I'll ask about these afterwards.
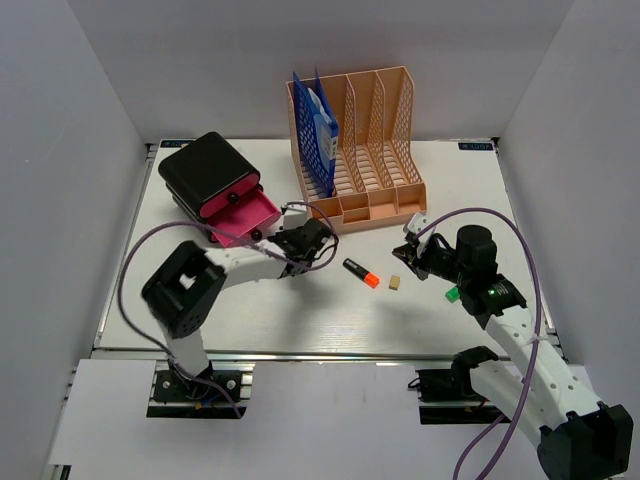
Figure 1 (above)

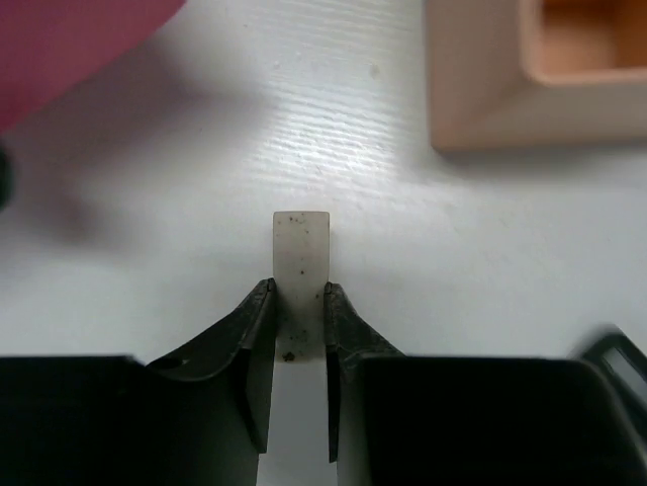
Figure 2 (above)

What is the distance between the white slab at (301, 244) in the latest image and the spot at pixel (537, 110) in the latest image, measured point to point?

9 centimeters or so.

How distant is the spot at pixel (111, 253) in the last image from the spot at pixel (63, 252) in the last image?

Close to 2 centimeters.

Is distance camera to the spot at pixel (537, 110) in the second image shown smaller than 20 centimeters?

Yep

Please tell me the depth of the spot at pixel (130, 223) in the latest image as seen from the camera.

18 centimeters, roughly.

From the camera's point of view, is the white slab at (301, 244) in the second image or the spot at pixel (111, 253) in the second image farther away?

The spot at pixel (111, 253) in the second image, by depth.

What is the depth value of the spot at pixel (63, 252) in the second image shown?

Close to 18 centimeters.

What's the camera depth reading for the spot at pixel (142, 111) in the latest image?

18 centimeters from the camera.

